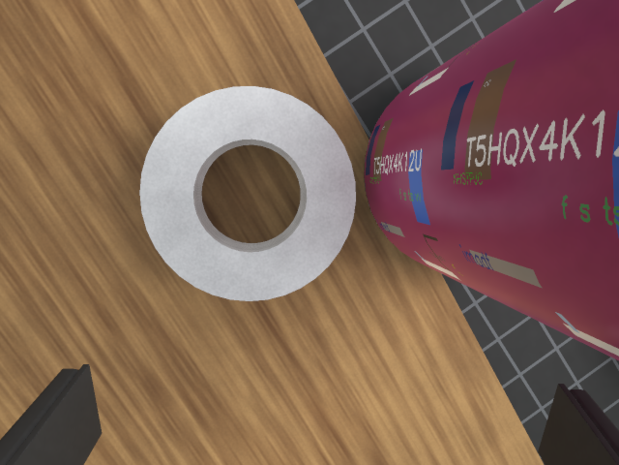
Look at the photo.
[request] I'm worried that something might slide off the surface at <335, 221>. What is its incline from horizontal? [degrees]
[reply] 0°
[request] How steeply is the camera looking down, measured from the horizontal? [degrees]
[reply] 81°
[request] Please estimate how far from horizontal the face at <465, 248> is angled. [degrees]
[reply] 90°
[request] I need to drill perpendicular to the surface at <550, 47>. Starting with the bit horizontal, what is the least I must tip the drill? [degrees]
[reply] 0°
